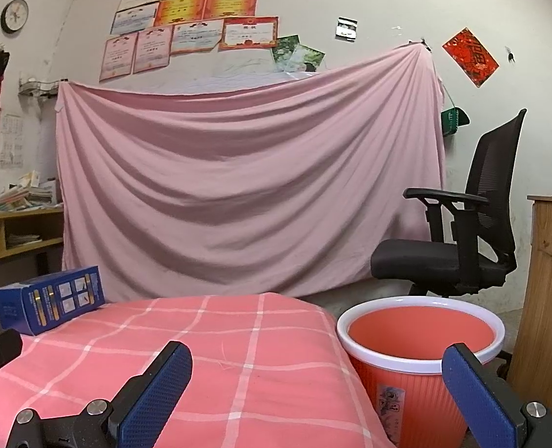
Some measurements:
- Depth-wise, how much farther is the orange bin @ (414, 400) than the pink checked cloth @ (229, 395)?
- Approximately 0.08 m.
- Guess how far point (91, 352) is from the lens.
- 0.29 m, roughly.
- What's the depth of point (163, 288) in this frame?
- Roughly 1.21 m.
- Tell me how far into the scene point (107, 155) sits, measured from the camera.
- Somewhere near 1.18 m.
